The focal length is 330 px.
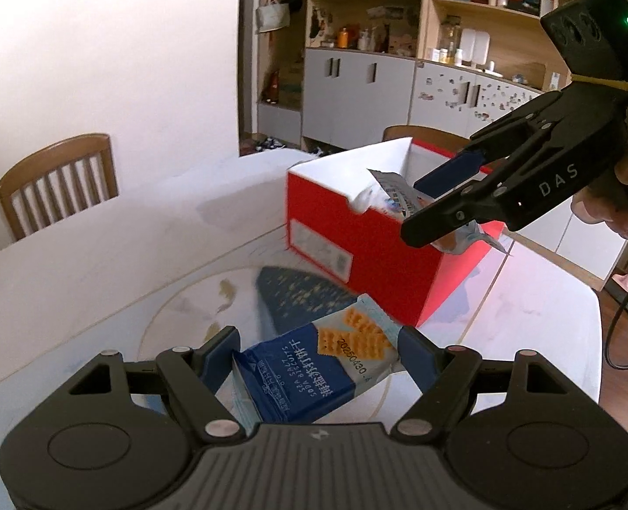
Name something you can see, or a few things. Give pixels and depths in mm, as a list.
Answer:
- blue soda-biscuit packet (318, 369): 132 mm
- red shoebox (357, 242): 341 mm

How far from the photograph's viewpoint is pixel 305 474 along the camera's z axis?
4.7cm

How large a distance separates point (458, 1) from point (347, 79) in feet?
3.450

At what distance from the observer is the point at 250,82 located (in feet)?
9.372

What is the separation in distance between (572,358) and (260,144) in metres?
3.030

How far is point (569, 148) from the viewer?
97 millimetres

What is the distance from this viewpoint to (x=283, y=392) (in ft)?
0.400

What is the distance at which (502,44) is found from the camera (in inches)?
62.11

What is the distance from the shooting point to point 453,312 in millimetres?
352

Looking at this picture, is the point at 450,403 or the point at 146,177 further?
the point at 146,177

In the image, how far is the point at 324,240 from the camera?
0.381 m

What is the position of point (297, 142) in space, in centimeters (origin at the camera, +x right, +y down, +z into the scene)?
(-15.5, -103.2, 289.2)

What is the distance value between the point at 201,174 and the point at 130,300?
36.1 centimetres

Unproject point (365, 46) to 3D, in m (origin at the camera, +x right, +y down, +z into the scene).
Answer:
(0.410, -1.683, 2.228)

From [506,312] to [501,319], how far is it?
0.018 metres

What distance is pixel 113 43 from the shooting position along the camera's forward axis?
0.799m

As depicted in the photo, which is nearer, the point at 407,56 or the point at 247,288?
the point at 247,288

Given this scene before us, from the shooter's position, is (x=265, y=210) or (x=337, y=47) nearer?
(x=265, y=210)
